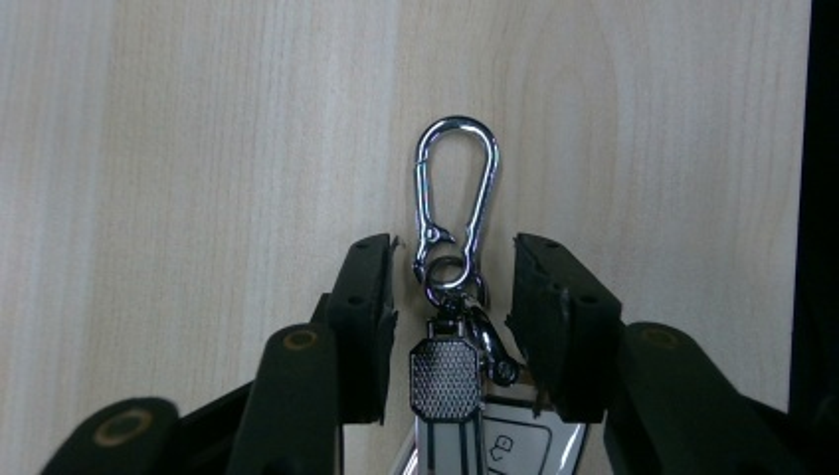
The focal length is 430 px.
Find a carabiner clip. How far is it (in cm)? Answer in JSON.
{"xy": [436, 234], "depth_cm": 9.8}
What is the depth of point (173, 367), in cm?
11.5
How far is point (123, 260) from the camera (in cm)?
11.6
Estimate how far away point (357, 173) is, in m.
0.115
